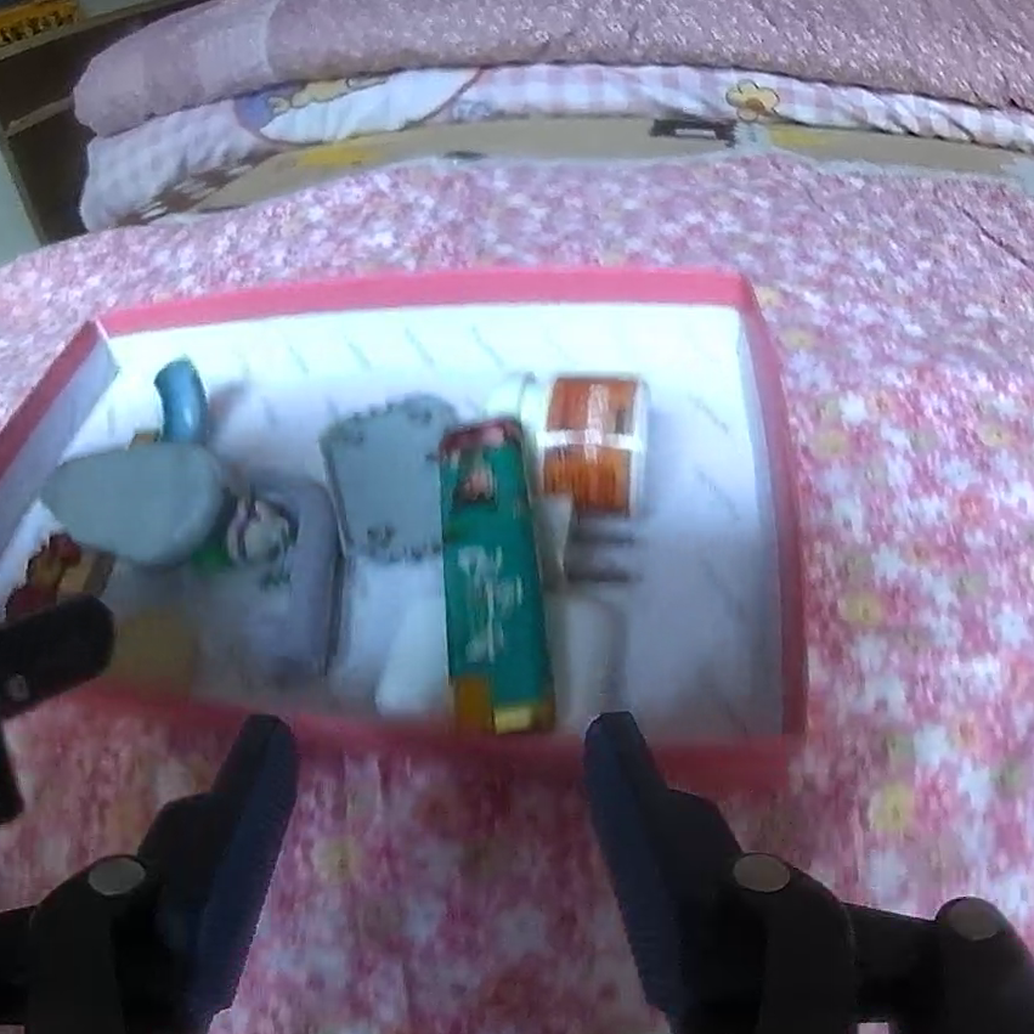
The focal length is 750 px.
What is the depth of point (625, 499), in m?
0.193
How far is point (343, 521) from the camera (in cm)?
23.1
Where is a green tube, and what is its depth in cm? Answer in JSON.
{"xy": [493, 575], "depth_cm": 16.8}
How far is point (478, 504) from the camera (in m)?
0.178
